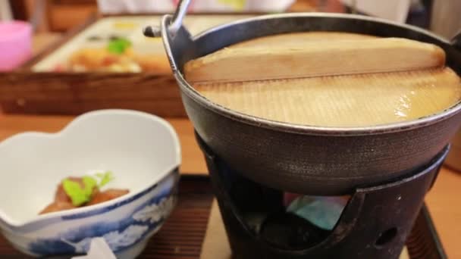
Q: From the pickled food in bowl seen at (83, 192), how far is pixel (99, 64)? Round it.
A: 7 inches.
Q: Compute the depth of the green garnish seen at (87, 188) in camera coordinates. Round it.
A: 17 inches.
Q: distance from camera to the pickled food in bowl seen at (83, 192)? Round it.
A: 16 inches.
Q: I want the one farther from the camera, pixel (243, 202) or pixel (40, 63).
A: Pixel (40, 63).
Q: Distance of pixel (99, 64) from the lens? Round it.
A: 22 inches.
